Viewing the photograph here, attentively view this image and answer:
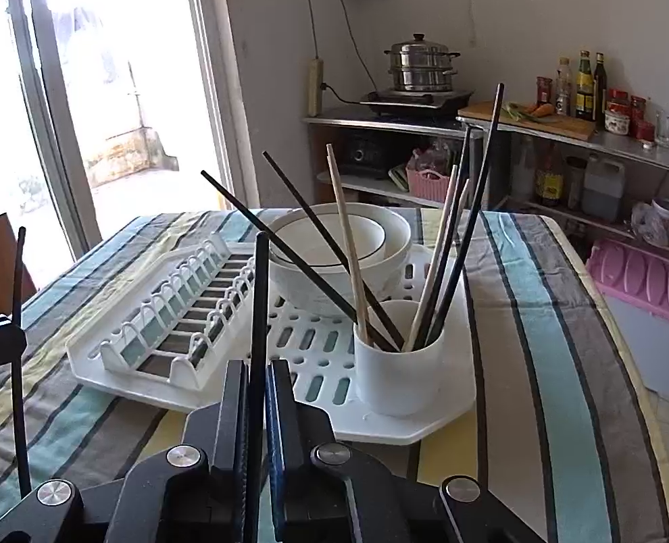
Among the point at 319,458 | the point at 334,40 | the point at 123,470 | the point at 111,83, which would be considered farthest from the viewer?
the point at 111,83

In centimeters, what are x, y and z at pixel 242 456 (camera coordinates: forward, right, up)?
(7.9, -1.8, -3.9)

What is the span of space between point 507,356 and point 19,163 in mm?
1341

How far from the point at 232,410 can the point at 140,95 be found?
10.317ft

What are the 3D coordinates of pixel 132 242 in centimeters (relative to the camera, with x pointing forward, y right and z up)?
(63.2, -33.3, 4.9)

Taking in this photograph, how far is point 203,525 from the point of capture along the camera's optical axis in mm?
63

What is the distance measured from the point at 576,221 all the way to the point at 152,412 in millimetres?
1596

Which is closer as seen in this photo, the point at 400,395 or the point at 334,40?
the point at 400,395

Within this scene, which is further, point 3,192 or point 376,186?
point 376,186

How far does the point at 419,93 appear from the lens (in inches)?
54.12

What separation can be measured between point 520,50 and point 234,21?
1.100 meters

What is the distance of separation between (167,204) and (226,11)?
177.9 centimetres

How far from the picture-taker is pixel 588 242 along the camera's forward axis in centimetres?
140.6

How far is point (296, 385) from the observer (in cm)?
33.7

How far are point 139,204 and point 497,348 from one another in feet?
9.339

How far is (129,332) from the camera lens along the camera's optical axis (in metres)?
0.363

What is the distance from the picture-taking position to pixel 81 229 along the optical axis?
1158 mm

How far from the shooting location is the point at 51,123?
0.976 m

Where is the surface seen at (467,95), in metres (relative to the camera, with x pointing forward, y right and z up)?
(1.475, 0.549, 0.673)

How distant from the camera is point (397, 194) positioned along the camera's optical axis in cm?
152.2

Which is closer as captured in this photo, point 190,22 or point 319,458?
point 319,458

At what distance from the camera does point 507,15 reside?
1327 mm

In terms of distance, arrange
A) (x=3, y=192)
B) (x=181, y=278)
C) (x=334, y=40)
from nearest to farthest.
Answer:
(x=181, y=278) → (x=3, y=192) → (x=334, y=40)
